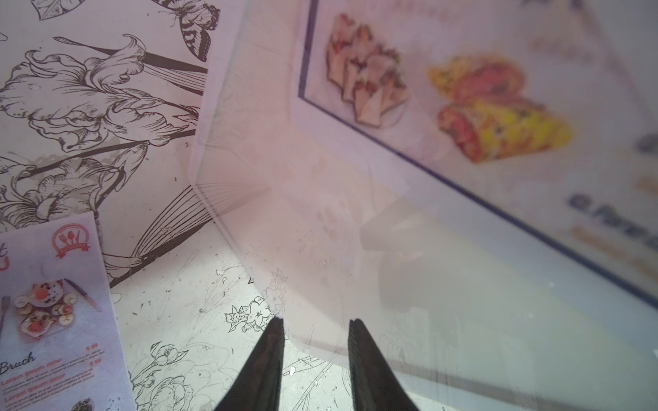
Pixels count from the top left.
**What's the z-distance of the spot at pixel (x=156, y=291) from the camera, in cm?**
About 17.8 cm from the camera.

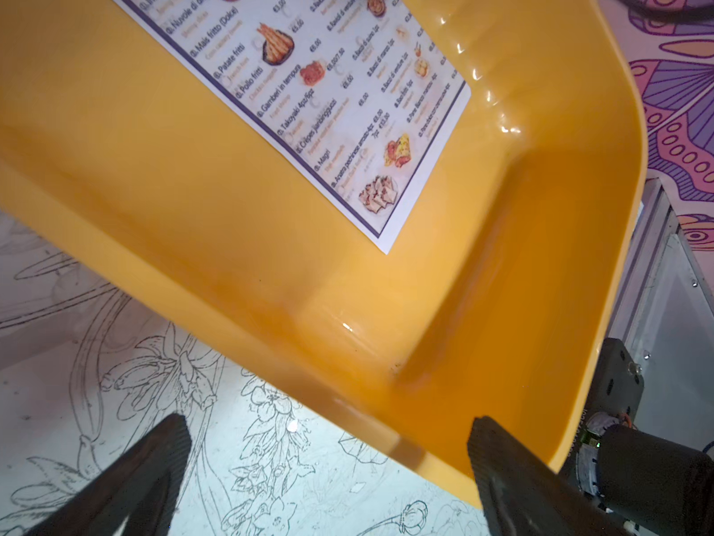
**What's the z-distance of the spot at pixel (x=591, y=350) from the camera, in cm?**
About 15.9 cm from the camera.

